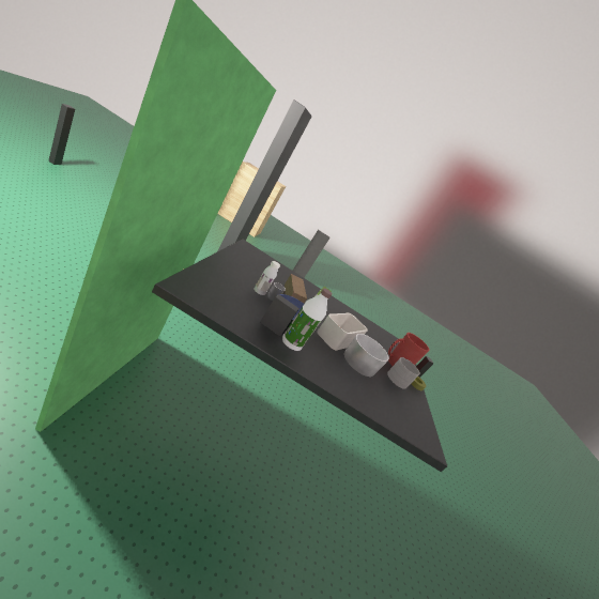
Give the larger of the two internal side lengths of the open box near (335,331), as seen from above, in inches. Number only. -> 6.3
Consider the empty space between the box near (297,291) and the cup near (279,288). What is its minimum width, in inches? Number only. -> 1.3
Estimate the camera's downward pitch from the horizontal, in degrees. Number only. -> 22
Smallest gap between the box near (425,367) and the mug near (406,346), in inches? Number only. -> 0.7
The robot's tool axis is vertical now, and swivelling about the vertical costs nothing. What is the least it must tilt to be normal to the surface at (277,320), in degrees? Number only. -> 90
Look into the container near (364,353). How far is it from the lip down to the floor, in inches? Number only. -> 2.8
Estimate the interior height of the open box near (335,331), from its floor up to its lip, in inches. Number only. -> 2.7
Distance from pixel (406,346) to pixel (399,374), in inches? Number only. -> 5.1
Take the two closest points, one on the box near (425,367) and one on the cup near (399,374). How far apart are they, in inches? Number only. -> 3.4
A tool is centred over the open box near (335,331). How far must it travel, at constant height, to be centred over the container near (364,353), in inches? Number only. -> 4.7
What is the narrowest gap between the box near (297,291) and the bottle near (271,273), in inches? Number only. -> 3.3
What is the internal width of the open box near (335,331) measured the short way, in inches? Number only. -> 3.4
